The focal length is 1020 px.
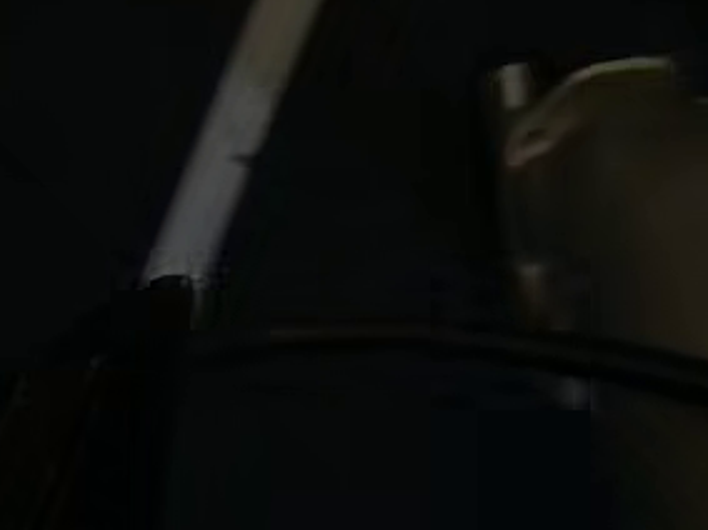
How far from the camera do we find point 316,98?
61.1 cm

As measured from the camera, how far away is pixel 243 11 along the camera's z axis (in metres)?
0.600

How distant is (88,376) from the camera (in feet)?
0.282

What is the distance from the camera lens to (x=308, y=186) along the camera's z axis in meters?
0.621

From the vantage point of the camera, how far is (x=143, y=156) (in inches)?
24.47

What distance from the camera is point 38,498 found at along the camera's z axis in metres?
0.075
